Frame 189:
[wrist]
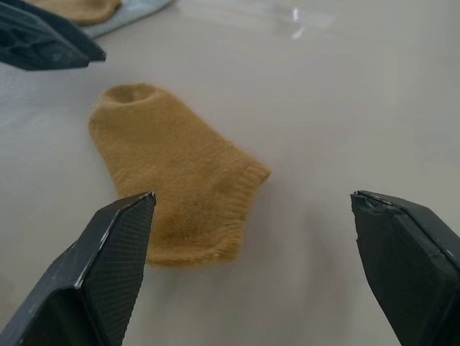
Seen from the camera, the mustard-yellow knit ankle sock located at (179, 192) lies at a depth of 133 millimetres.
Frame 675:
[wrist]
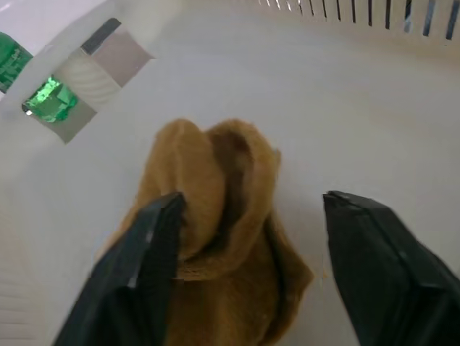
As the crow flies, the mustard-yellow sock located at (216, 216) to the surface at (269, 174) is 24 millimetres.
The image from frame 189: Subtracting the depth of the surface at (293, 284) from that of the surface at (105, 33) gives 163 millimetres.
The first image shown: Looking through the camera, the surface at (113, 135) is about 165 millimetres away.
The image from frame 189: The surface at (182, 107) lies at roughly 180 millimetres from the camera.
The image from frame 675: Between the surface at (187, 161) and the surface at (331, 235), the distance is 57 millimetres.
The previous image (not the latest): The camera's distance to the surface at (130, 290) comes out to 75 millimetres.
